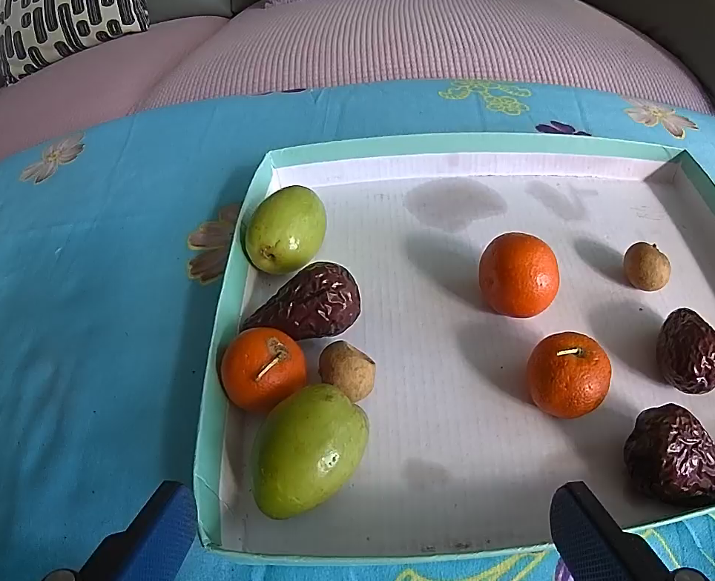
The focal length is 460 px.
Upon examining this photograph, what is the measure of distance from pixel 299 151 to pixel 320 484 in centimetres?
20.2

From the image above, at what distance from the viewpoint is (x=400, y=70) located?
17.40 inches

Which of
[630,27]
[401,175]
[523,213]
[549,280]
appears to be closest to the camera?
[549,280]

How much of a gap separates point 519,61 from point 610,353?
38.0 cm

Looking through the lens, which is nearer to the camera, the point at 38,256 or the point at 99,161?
the point at 38,256

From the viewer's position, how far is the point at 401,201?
27.1cm

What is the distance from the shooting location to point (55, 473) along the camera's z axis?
0.178m

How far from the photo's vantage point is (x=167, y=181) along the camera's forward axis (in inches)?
12.83

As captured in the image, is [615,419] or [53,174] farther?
[53,174]

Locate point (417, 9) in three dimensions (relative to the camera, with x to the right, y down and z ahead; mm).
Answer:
(77, -391, 535)

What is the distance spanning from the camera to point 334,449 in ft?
0.479

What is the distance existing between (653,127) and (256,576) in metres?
0.439

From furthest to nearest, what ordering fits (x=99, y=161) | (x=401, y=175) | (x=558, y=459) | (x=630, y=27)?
(x=630, y=27)
(x=99, y=161)
(x=401, y=175)
(x=558, y=459)

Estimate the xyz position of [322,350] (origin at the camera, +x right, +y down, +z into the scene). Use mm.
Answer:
(-16, 27, 205)

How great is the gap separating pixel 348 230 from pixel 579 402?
156 millimetres

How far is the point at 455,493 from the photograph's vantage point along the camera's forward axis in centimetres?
16.0

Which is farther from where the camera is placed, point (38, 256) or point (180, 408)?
point (38, 256)

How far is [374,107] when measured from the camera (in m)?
0.358

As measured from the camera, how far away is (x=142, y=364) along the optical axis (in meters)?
0.216

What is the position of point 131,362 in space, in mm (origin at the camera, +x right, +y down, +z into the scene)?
(-120, 35, 217)

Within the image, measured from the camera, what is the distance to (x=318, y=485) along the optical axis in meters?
0.143

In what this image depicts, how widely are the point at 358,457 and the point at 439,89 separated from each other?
0.335m

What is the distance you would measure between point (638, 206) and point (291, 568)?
290 millimetres
